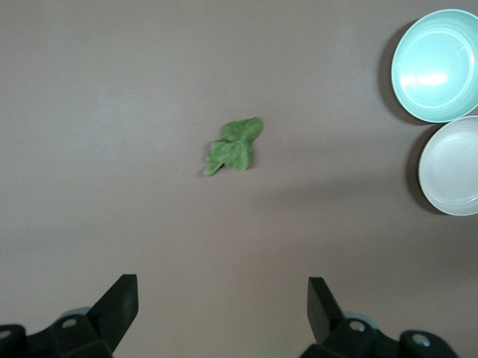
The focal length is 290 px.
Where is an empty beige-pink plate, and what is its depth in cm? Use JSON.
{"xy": [451, 166], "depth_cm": 57.9}
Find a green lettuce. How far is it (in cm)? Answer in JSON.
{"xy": [234, 146], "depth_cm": 52.4}
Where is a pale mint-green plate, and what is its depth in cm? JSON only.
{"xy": [437, 65], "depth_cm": 54.5}
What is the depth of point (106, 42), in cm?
51.8
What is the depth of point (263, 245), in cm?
59.7
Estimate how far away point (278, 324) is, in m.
0.630
